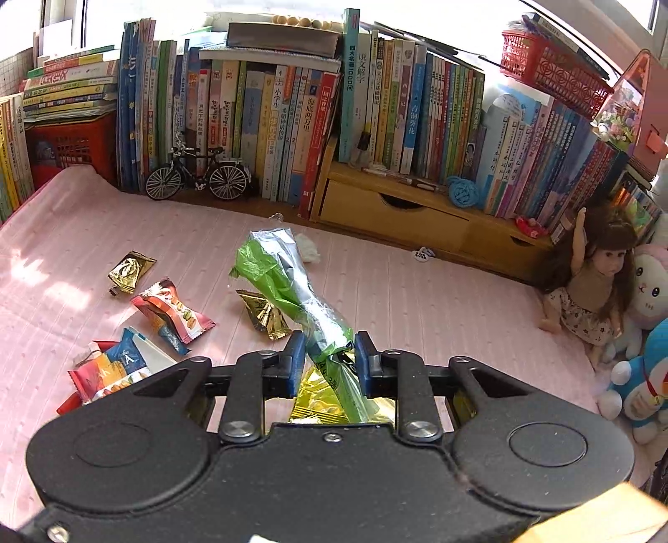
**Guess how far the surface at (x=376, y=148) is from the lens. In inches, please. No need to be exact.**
19 inches or so.

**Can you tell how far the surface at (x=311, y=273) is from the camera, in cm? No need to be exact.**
42 centimetres from the camera.

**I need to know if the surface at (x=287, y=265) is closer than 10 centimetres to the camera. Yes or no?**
no

